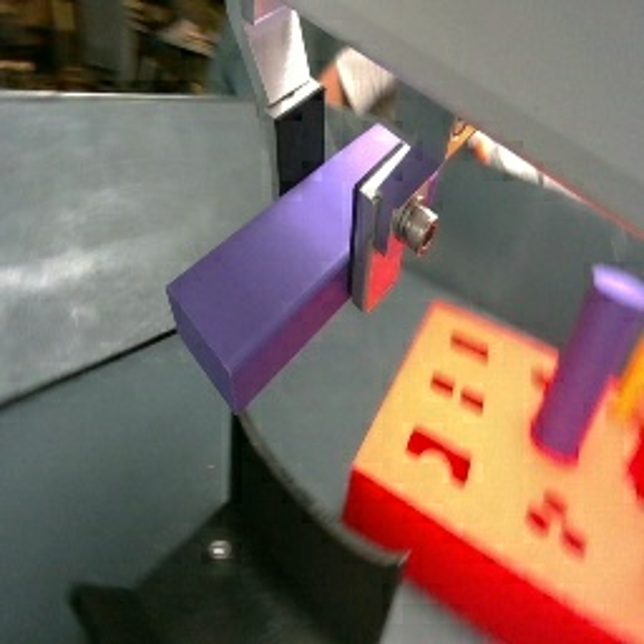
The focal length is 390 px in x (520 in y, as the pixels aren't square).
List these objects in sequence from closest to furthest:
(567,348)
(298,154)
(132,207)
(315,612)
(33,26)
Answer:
(298,154), (315,612), (567,348), (132,207), (33,26)

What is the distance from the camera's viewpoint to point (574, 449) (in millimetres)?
280

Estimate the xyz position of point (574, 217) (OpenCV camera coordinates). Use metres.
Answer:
(0.321, -0.097, 0.481)

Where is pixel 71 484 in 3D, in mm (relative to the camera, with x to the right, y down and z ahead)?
(-168, 84, 269)

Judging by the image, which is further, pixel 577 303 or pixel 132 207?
pixel 577 303

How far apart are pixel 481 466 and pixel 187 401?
0.238 m

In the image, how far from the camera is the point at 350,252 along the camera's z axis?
0.125m

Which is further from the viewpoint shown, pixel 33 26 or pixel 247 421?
pixel 33 26

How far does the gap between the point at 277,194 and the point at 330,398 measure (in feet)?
0.819

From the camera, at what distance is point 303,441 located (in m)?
0.332

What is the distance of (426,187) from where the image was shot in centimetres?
11.0

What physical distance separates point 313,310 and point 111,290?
1.031 feet

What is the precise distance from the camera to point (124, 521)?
10.07 inches

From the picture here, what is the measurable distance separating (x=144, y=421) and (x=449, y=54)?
31.6 centimetres

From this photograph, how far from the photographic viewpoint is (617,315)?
243mm

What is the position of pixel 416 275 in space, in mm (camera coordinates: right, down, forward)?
(157, -54, 608)

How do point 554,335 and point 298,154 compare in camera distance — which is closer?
point 298,154

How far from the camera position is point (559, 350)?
1.628 ft

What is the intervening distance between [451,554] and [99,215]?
0.375 meters

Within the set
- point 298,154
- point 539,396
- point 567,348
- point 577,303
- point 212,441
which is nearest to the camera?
point 298,154

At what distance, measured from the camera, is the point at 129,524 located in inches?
10.04

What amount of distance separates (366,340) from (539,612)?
271mm

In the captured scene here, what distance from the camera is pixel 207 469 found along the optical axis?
0.969 feet
